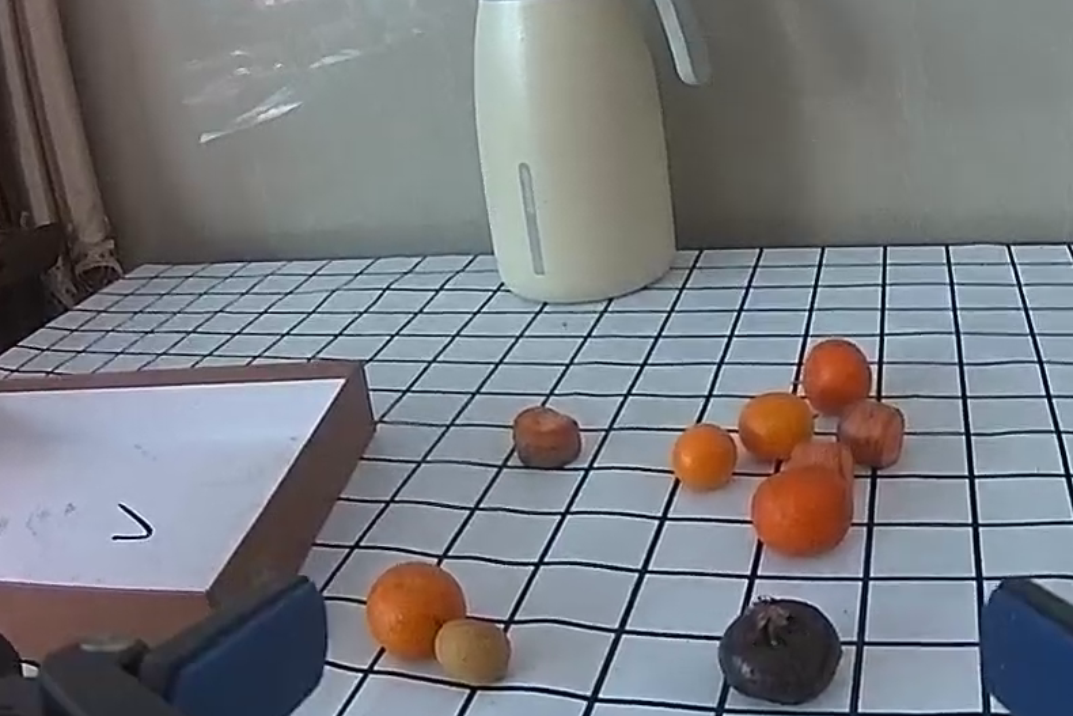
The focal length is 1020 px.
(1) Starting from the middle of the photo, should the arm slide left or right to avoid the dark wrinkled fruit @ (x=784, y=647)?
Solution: left
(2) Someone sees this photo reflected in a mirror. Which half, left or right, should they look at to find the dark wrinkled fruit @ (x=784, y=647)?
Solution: left
